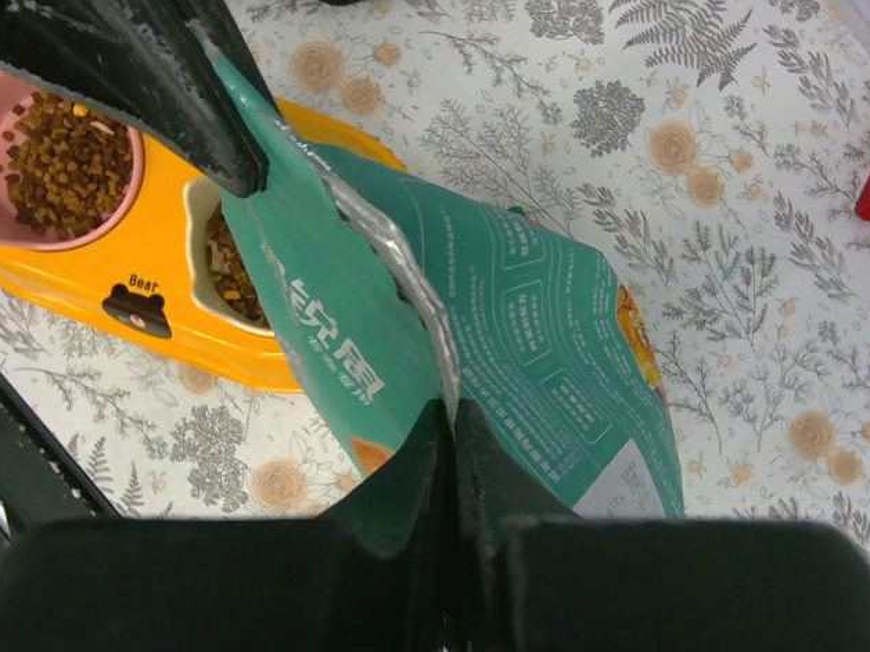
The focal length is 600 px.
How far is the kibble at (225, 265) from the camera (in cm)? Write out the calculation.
Physical size ≈ 7.5 cm
Edges: (207, 222), (248, 320)
Size in the image = √((248 − 207)² + (320 − 222)²) = 106 px
Distance = focal length × physical size ÷ size in the image = 600 × 7.5 ÷ 106 = 42.5 cm
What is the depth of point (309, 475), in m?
0.469
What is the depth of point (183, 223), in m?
0.414
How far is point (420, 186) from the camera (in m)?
0.198
